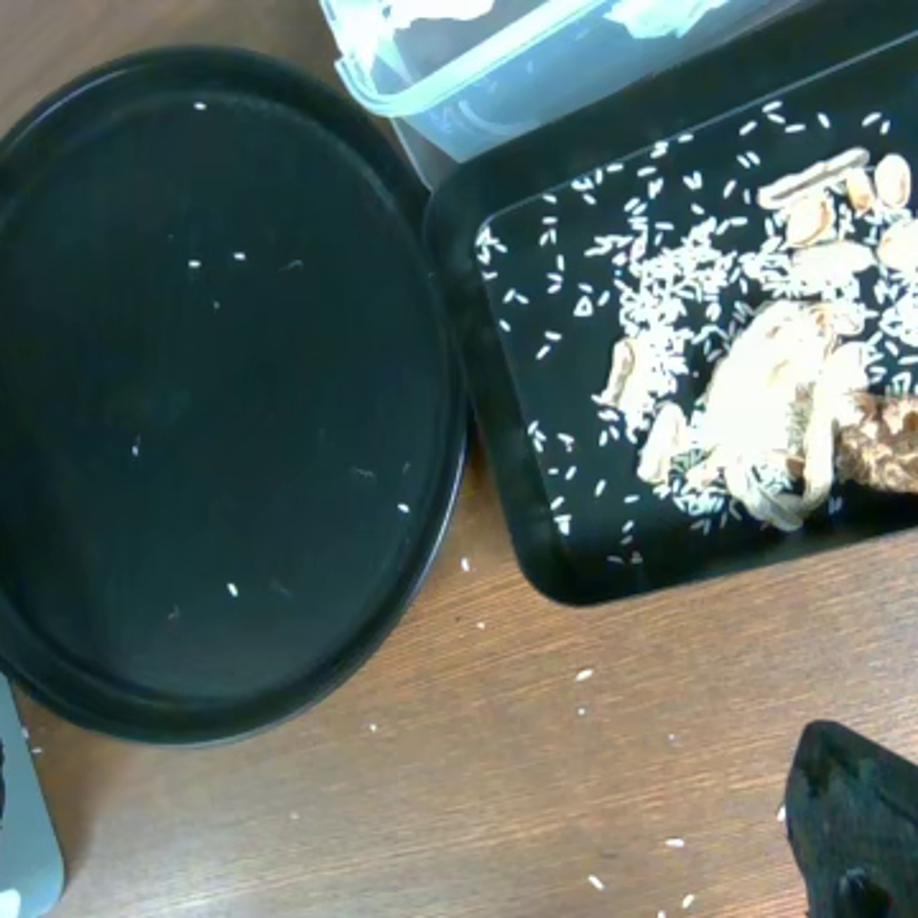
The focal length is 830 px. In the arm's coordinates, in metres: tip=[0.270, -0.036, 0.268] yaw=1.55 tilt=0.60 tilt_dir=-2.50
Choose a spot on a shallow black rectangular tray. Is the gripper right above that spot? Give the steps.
Shallow black rectangular tray: pixel (623, 531)
Spot straight below the gripper: (649, 563)
Gap right in the picture ≈ -0.010 m
Gap up in the picture ≈ 0.013 m
Picture right, in the arm's axes = (cos(yaw), sin(yaw)) = (cos(1.55), sin(1.55)) = (0.021, 1.000)
Picture up, in the arm's axes = (-sin(yaw), cos(yaw)) = (-1.000, 0.021)
Move = gap right × picture right + gap up × picture up = -0.010 × (0.021, 1.000) + 0.013 × (-1.000, 0.021) = (-0.013, -0.010) m
New position = tip + move = (0.270, -0.036) + (-0.013, -0.010) = (0.257, -0.046) m
Distance to move = √((-0.013)² + (-0.010)²) = 0.016 m
Lined up (within 0.02 m)? 0.016 < 0.02, so yes
